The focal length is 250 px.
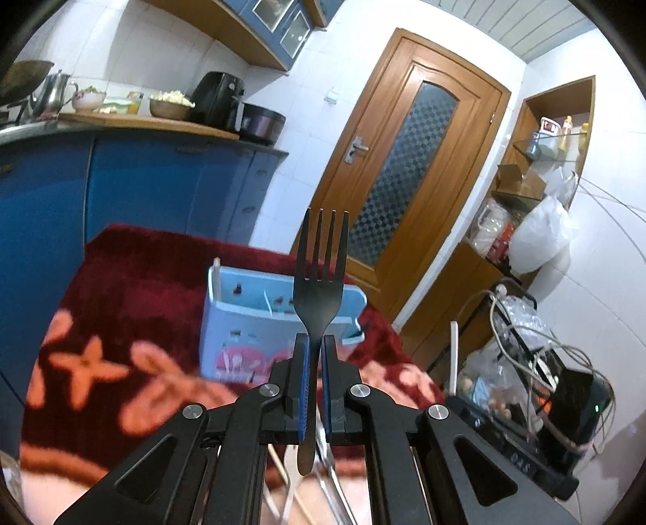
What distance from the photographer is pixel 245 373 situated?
25.0 centimetres

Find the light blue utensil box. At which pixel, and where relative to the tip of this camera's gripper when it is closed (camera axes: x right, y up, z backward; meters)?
[250,335], offset (-0.061, -0.020, -0.091)

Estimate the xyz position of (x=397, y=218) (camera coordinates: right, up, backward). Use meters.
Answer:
(0.496, 0.362, -1.467)

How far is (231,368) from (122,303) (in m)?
0.18

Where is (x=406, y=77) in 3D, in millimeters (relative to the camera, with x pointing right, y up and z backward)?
(544, 1212, -1089)

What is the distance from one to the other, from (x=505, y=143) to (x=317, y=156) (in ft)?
4.11

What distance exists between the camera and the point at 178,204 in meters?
0.74

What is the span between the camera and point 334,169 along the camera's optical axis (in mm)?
1411

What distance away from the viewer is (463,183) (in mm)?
1276

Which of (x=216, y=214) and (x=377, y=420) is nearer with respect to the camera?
(x=377, y=420)

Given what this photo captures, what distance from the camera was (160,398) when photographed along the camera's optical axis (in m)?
0.19

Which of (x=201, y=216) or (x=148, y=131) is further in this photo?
(x=201, y=216)

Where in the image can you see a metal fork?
(321,283)

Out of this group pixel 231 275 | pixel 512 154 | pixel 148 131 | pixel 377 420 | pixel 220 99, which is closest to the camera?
pixel 377 420

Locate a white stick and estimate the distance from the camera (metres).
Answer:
(217,279), 0.228 metres

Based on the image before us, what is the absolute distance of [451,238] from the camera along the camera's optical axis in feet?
4.66

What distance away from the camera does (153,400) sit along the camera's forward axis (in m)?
0.18

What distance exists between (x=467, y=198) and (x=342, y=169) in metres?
0.81

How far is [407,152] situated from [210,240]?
51.01 inches

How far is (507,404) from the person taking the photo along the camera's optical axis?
17.73 inches
